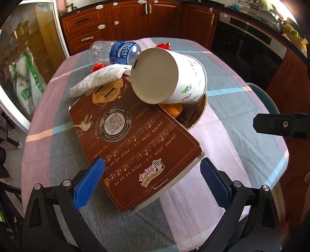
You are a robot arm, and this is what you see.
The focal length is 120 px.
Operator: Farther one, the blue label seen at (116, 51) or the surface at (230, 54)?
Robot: Probably the surface at (230, 54).
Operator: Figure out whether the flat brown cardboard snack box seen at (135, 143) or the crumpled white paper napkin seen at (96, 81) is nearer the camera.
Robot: It's the flat brown cardboard snack box.
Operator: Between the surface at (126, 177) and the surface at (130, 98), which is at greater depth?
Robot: The surface at (130, 98) is farther.
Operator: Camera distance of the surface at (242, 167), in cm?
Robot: 12.9 centimeters from the camera.
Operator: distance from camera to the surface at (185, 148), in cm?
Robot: About 9.8 centimeters from the camera.
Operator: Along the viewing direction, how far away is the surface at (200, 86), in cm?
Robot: The surface at (200, 86) sits about 11.7 centimeters away.
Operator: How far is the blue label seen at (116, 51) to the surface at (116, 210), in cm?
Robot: About 26.4 centimeters, straight-line.
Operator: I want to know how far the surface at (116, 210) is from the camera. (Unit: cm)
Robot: Its depth is about 10.5 centimeters.
